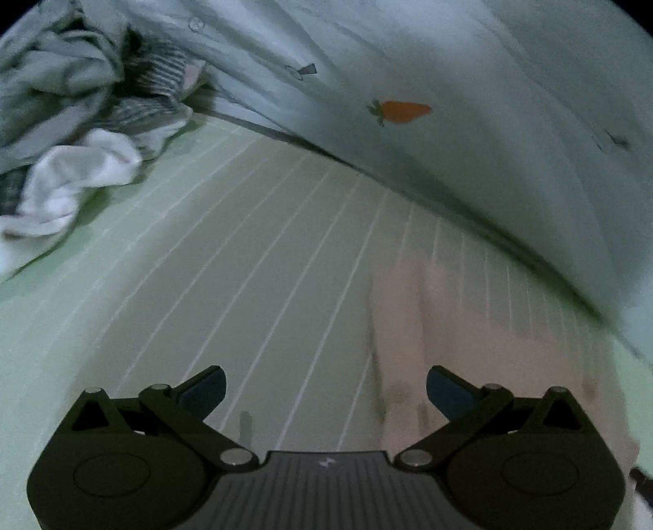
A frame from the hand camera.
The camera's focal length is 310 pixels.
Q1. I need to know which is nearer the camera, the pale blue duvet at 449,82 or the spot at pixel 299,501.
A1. Looking at the pale blue duvet at 449,82 and the spot at pixel 299,501, what sits nearer the lens is the spot at pixel 299,501.

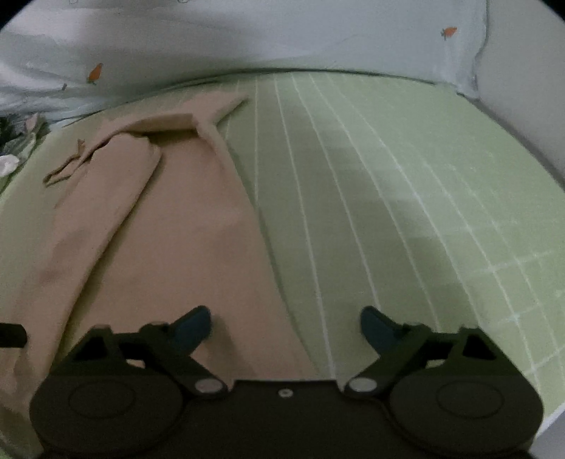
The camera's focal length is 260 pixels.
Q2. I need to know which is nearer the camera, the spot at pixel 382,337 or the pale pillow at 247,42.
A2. Looking at the spot at pixel 382,337 and the pale pillow at 247,42, what sits nearer the lens is the spot at pixel 382,337.

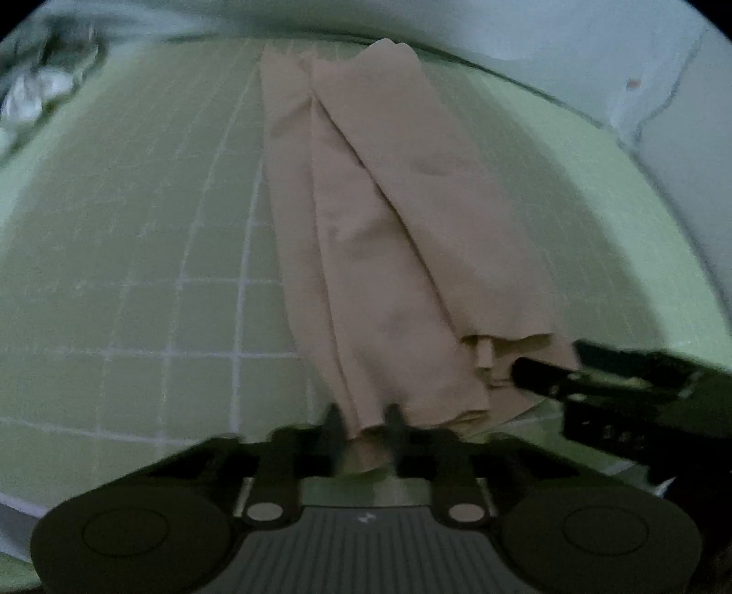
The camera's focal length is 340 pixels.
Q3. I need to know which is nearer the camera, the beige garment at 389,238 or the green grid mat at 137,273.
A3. Looking at the beige garment at 389,238 and the green grid mat at 137,273, what sits nearer the lens is the green grid mat.

